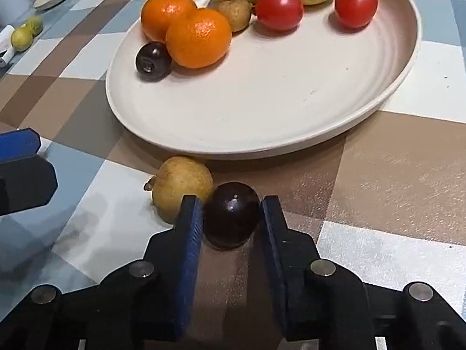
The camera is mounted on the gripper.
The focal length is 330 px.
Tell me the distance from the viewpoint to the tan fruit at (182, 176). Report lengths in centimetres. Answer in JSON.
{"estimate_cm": 13.7}
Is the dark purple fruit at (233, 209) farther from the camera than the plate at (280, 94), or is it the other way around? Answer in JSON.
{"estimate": "plate"}
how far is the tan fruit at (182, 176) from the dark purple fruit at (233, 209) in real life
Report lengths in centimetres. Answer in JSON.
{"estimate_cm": 2.7}
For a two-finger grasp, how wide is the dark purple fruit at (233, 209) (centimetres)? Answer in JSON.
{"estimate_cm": 2.3}
